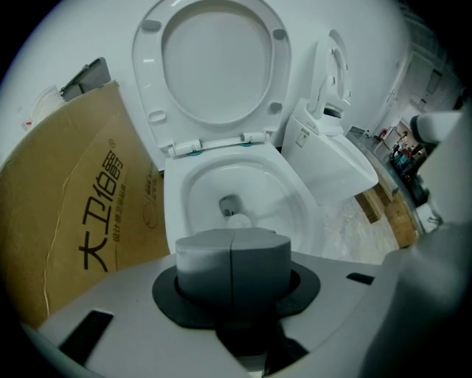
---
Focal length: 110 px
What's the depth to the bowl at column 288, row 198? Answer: 302 mm.
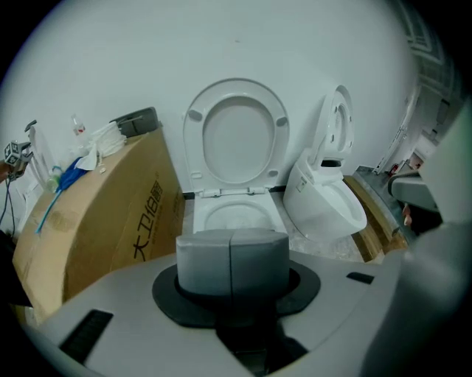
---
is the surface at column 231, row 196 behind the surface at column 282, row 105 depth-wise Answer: Yes.
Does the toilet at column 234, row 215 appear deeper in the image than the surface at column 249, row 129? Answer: Yes.
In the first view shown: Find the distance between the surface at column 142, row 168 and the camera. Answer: 429 mm.
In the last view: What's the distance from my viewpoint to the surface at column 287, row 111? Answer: 552 mm.
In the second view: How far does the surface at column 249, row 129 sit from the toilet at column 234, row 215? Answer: 407 mm.
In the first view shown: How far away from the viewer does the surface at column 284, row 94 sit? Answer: 236 mm.
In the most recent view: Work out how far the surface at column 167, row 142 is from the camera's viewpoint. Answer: 561 mm.
